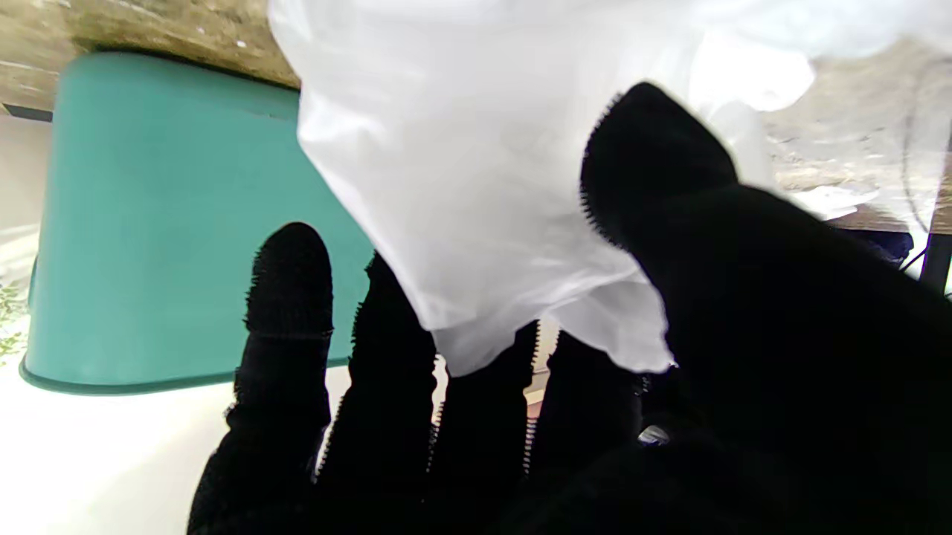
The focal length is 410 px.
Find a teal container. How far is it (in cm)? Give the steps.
Position in the image: (170, 224)
Endpoints: (185, 386), (227, 74)
Apparent span = √((227 - 185)² + (386 - 74)²) = 315 px
True span ≈ 14.4 cm
Distance from the camera = focal length × true span / apparent span = 410 × 14.4 / 315 = 18.7 cm
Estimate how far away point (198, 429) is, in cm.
54.5
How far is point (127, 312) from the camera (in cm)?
17.3
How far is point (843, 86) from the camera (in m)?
0.136
